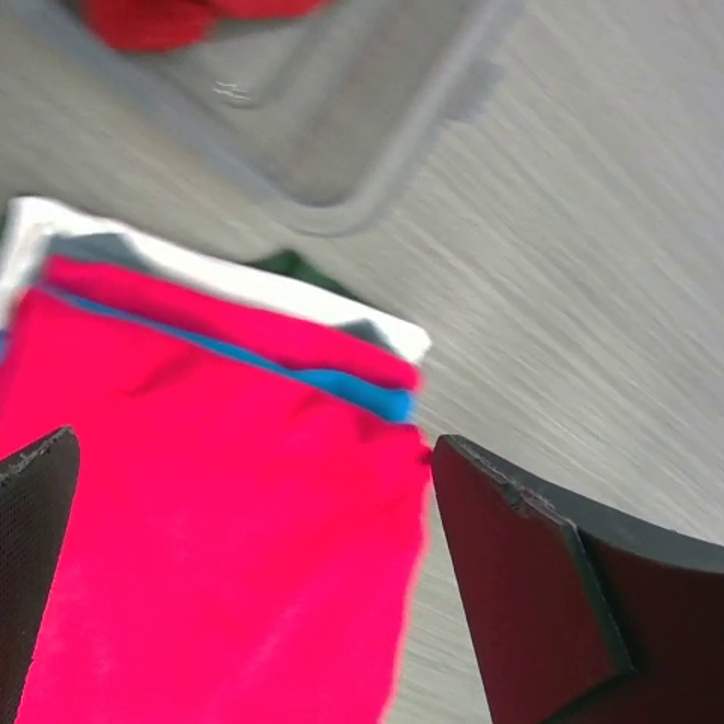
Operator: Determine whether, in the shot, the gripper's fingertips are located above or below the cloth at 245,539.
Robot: above
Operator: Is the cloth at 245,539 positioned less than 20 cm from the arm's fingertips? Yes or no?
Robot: yes
